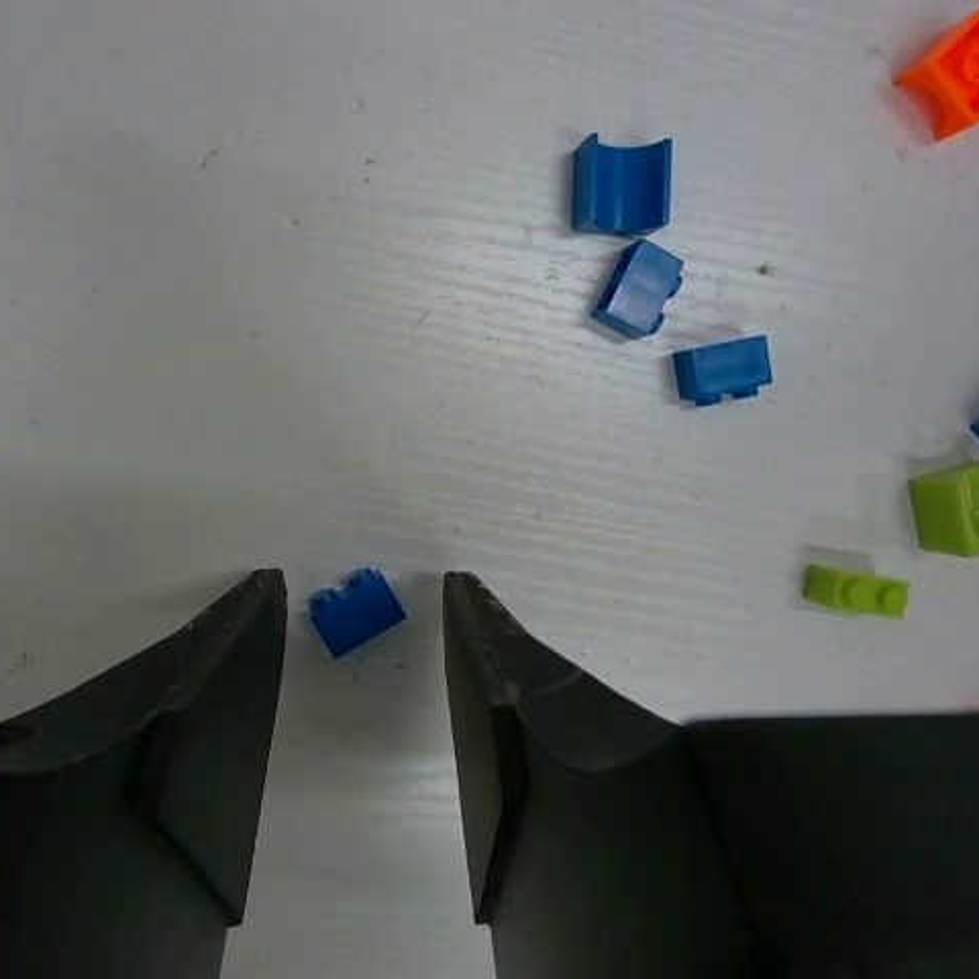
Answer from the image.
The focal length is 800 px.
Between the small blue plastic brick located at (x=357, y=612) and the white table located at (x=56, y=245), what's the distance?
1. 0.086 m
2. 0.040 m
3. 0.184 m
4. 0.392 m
1.
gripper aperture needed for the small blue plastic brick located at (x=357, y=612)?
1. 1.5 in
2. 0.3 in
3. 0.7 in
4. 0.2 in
3.
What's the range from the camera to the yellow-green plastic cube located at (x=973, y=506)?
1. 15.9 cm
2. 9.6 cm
1.
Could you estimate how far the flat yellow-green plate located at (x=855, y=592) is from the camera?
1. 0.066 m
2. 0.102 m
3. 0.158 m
3.
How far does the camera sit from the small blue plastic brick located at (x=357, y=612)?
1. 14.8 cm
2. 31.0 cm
1.
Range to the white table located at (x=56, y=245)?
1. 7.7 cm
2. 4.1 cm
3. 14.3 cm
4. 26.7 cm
3.
